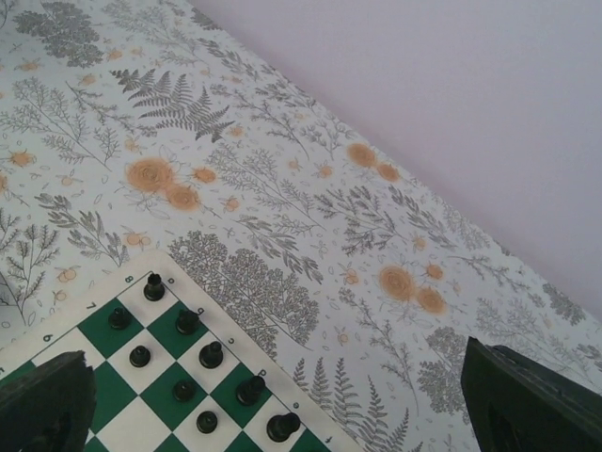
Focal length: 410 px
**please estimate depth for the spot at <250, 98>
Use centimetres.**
51.8 cm

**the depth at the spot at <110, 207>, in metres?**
0.370 m

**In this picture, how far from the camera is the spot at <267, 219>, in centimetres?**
42.1 cm

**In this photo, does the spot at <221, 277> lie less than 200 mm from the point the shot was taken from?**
nope

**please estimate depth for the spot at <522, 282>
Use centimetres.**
49.1 cm

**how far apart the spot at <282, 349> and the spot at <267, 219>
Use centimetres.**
13.6 cm

